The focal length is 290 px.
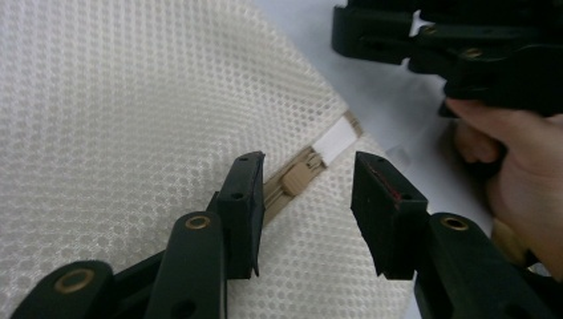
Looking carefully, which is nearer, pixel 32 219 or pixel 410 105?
pixel 32 219

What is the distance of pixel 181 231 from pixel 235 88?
9.8 centimetres

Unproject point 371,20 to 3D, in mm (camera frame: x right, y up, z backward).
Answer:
(44, 69, -143)

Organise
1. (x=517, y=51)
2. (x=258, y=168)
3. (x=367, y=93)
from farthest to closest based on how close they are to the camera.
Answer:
(x=367, y=93) → (x=517, y=51) → (x=258, y=168)

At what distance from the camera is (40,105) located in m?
0.111

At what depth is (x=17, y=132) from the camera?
0.105 metres

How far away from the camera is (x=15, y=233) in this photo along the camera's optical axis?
0.097 meters

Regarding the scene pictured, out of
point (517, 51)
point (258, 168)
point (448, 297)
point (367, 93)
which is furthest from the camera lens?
point (367, 93)

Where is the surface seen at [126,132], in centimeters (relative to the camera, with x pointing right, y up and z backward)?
(-6.6, 1.2, -12.3)

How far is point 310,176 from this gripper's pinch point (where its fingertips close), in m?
0.035

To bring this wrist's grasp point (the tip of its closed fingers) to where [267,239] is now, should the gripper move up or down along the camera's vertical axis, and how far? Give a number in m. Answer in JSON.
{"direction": "down", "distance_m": 0.030}

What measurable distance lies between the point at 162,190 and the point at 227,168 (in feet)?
0.098

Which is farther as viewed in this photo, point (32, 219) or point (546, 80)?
point (546, 80)

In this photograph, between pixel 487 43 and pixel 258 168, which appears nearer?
pixel 258 168

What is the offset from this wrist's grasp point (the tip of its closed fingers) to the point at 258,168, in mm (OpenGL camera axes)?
(-17, 5, 19)

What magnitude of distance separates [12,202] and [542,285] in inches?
6.08

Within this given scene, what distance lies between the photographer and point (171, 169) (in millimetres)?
125

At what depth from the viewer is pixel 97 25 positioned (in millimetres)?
127

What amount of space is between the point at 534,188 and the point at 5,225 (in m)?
0.255

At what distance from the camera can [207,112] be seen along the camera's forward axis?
0.460 feet

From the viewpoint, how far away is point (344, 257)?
142mm

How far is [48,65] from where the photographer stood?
11.5 centimetres

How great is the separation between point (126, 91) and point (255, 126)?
0.199 feet

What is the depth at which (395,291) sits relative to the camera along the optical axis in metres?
0.151

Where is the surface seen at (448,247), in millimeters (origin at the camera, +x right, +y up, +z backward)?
(36, -19, -62)

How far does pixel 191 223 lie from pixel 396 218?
0.169 ft

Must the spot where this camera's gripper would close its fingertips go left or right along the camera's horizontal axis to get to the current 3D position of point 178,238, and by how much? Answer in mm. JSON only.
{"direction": "left", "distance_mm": 33}
